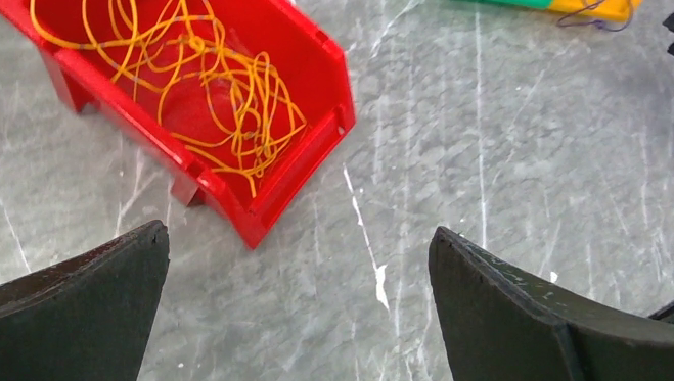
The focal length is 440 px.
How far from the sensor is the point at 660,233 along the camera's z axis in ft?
1.582

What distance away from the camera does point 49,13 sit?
0.707 feet

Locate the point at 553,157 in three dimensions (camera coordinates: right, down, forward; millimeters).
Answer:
(211, -32, 439)

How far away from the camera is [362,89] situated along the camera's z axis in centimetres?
36.4

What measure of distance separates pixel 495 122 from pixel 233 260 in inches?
10.75

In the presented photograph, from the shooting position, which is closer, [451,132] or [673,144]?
[451,132]

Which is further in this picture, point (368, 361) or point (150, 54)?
point (368, 361)

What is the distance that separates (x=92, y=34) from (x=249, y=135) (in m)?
0.112

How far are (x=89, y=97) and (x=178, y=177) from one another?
76 mm

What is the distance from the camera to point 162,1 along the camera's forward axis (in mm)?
295

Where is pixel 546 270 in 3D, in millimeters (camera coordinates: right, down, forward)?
(188, 72, 406)

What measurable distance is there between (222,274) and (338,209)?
9.7cm

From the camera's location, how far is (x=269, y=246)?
306 millimetres

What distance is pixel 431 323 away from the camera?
0.347 m

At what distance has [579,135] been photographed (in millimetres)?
462

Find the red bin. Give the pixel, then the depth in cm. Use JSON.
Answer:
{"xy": [314, 55], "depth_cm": 27.3}

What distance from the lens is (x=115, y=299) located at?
0.107 meters

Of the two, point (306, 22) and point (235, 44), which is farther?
point (235, 44)
